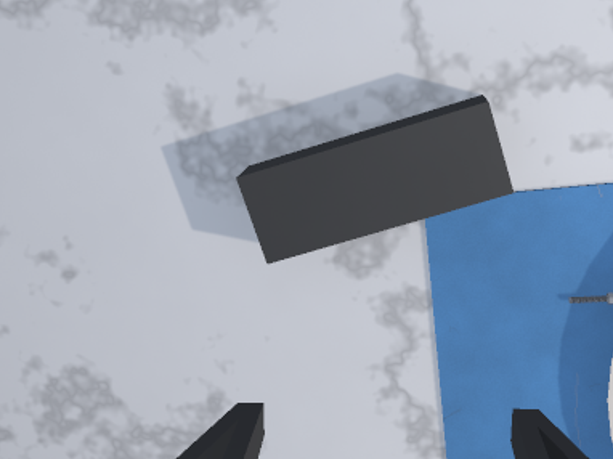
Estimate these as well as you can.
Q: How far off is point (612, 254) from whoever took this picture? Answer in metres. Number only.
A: 0.330
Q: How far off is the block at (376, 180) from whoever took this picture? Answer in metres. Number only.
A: 0.311
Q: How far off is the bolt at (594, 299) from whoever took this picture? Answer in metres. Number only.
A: 0.333
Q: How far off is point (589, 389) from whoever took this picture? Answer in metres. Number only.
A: 0.349
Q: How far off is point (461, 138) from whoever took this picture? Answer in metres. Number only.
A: 0.301
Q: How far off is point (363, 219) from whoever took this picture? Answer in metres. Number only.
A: 0.316
